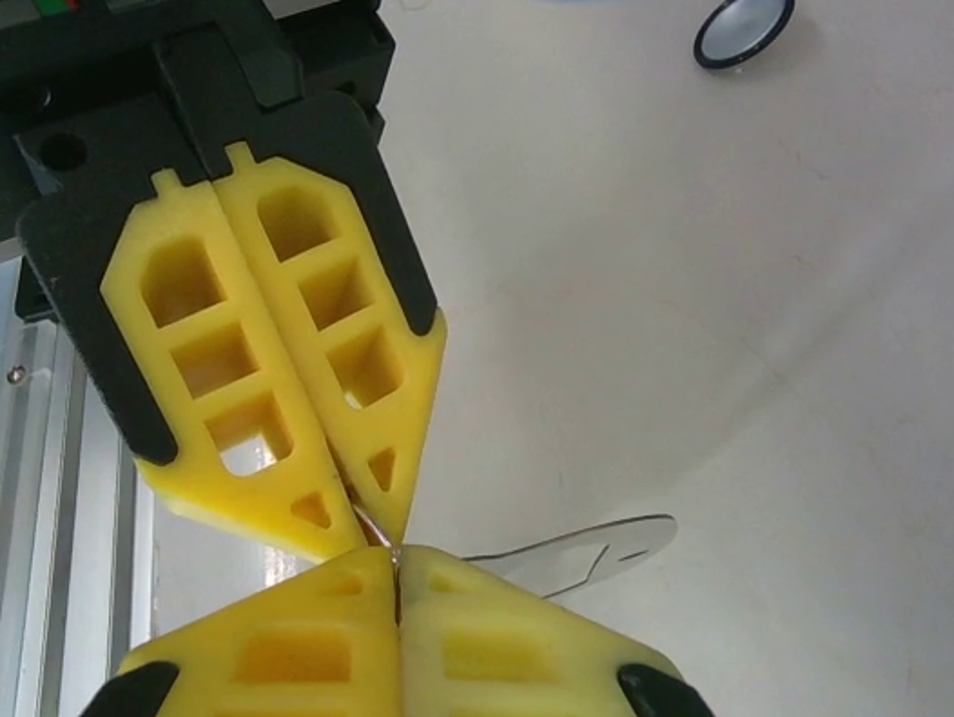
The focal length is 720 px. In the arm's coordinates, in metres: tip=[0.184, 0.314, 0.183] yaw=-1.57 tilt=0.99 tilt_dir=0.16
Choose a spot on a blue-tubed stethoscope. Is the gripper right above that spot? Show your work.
Blue-tubed stethoscope: pixel (751, 17)
Spot straight below the gripper: (507, 670)
Offset right in the image: about 0.132 m
Offset up in the image: about 0.269 m
Image right, in the arm's axes = (cos(yaw), sin(yaw)) = (cos(-1.57), sin(-1.57)) = (0.001, -1.000)
Image up, in the arm's axes = (-sin(yaw), cos(yaw)) = (1.000, 0.001)
Move = offset right * image right + offset up * image up = 0.132 * (0.001, -1.000) + 0.269 * (1.000, 0.001) = (0.269, -0.132) m
New position = tip + move = (0.184, 0.314) + (0.269, -0.132) = (0.453, 0.182) m
Distance to move = sqrt(0.269^2 + (-0.132)^2) = 0.300 m
Lined up (within 0.02 m)? 0.300 >= 0.02, so no
